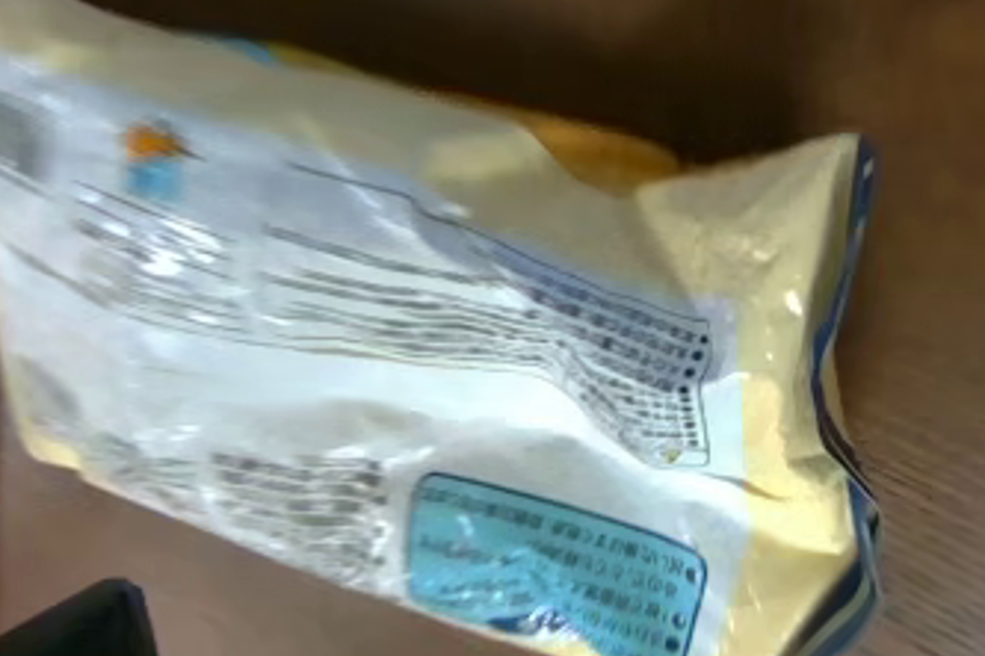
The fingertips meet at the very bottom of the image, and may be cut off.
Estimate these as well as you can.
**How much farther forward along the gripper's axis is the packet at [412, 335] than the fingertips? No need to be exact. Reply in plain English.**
Moving straight along its axis, the tool tip reaches the level of the packet at [412, 335] after 0.07 metres.

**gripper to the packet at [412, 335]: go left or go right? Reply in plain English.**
To bring the tool in line with the packet at [412, 335], nudge it left.

